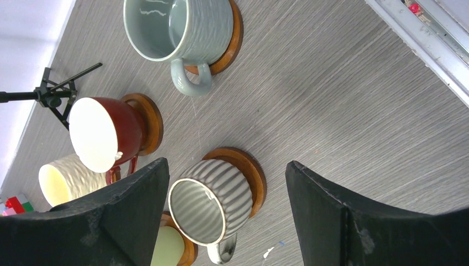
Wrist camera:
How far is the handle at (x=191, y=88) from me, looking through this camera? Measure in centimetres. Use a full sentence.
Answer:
Measured from the camera, the handle at (x=191, y=88) is 26.5cm away.
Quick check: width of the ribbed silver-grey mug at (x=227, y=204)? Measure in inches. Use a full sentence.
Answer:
The width across the ribbed silver-grey mug at (x=227, y=204) works out to 3.7in.
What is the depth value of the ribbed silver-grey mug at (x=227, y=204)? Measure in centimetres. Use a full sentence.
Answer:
The depth of the ribbed silver-grey mug at (x=227, y=204) is 26.5cm.
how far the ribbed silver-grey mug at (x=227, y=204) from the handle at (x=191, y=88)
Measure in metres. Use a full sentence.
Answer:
The distance of the ribbed silver-grey mug at (x=227, y=204) from the handle at (x=191, y=88) is about 0.134m.
